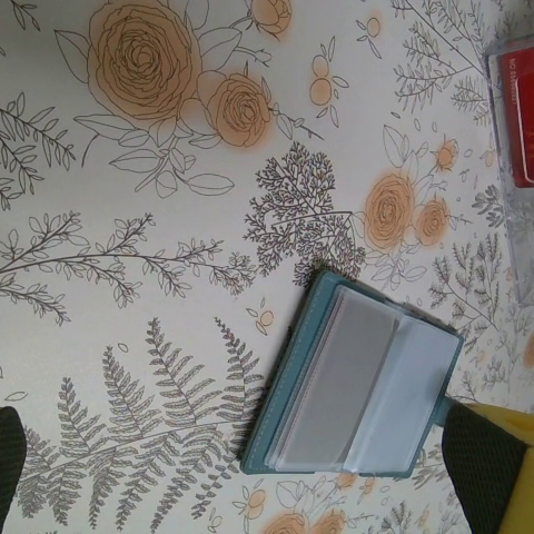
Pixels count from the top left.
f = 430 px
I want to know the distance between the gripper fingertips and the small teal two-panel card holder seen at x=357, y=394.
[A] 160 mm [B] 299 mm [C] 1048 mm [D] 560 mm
A
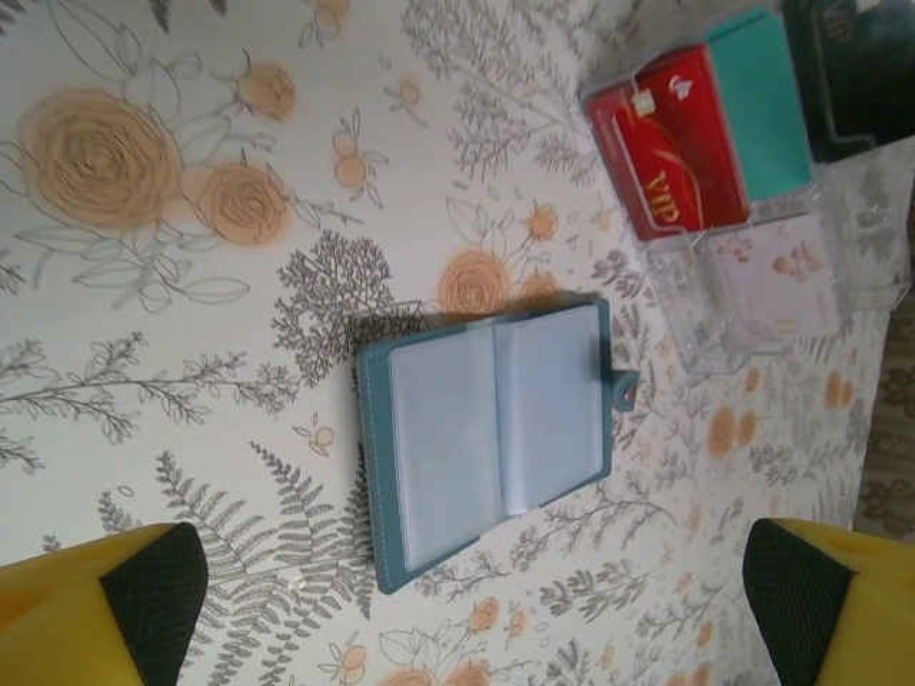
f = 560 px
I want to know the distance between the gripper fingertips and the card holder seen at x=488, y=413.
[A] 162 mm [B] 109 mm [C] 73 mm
A
